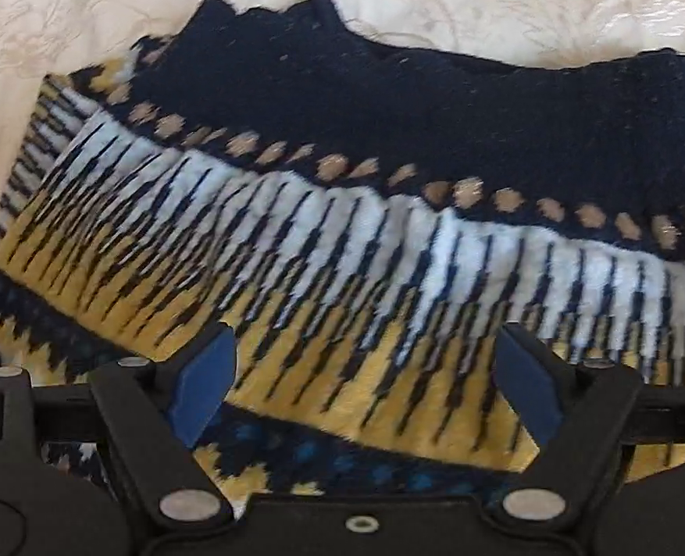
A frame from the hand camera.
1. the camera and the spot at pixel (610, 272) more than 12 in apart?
No
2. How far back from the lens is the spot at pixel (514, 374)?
11.6 cm
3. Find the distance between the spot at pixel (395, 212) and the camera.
21.0 cm
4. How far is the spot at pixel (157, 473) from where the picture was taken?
6.6 cm
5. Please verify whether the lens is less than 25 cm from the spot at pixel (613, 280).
Yes
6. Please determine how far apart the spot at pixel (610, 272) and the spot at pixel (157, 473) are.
16.6 cm
